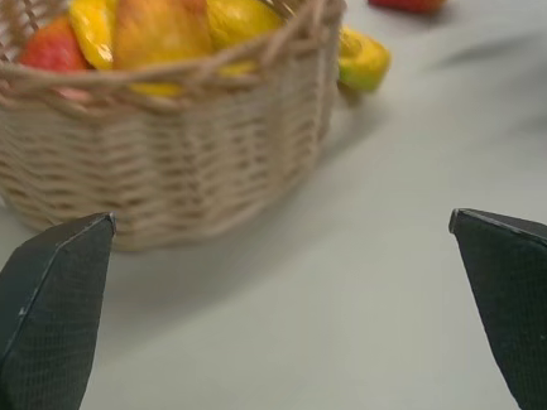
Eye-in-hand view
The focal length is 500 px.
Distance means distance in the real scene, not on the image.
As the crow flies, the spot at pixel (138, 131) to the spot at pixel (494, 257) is 134 millimeters.
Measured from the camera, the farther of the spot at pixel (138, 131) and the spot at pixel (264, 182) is the spot at pixel (264, 182).
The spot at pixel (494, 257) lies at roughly 91 millimeters from the camera.
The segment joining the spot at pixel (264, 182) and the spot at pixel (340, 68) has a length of 109 millimeters.
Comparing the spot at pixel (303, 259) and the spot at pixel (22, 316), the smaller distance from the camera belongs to the spot at pixel (22, 316).
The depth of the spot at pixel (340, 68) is 301 millimeters.
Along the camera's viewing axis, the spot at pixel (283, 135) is 221 millimeters out.
